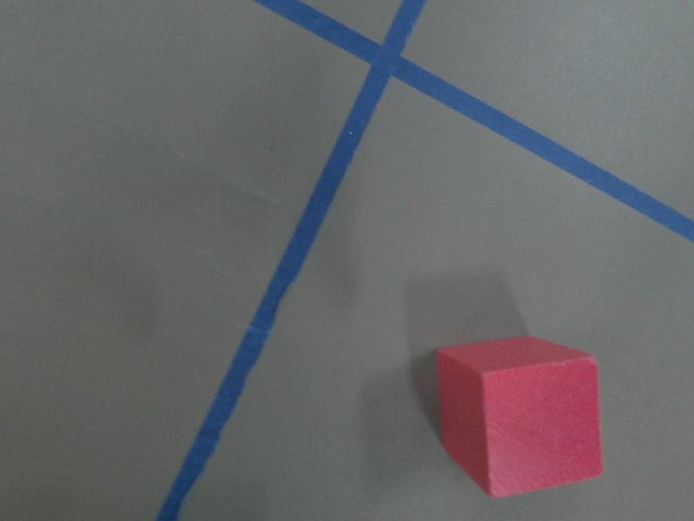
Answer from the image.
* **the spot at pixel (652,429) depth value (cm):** 26
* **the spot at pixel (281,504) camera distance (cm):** 23
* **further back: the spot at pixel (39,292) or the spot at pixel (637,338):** spot at pixel (637,338)
